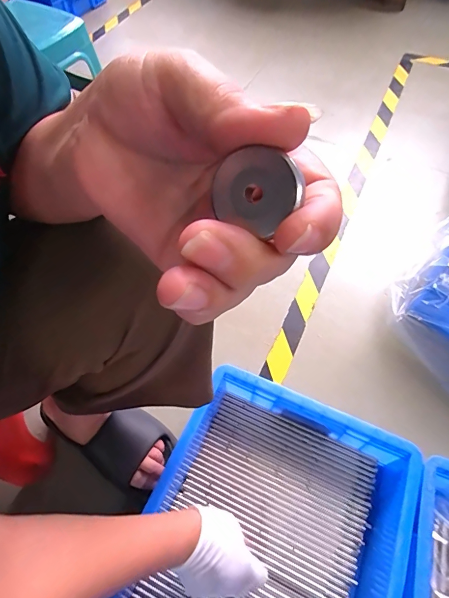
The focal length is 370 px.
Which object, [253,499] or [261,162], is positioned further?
[253,499]

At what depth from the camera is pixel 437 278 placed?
0.63 m

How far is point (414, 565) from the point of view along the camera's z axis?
1.449ft

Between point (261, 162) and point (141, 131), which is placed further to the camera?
point (141, 131)

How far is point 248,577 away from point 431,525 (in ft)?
0.76

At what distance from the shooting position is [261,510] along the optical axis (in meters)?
0.53

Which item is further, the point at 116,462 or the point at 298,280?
the point at 298,280

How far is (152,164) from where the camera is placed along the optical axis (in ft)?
0.53

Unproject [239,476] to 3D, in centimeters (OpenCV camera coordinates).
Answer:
(2.2, 26.3, 55.2)

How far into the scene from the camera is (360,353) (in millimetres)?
703

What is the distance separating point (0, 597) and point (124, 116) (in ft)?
1.02

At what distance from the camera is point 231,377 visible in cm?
56.4

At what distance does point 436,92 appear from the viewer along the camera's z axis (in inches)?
48.60

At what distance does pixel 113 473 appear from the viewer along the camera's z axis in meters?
0.52

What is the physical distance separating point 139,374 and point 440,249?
0.58 meters

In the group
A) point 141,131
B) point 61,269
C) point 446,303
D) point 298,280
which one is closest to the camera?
point 141,131

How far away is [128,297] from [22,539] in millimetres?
203

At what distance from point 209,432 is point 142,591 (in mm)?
212

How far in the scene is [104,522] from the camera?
13.89 inches

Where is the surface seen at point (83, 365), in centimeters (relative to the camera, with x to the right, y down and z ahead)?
(-11.2, 5.2, 29.7)

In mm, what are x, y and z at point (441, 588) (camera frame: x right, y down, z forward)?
(249, 333, 429)

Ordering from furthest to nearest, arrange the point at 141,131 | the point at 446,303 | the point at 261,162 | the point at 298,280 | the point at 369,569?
the point at 298,280, the point at 446,303, the point at 369,569, the point at 141,131, the point at 261,162

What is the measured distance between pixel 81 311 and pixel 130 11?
1.55m
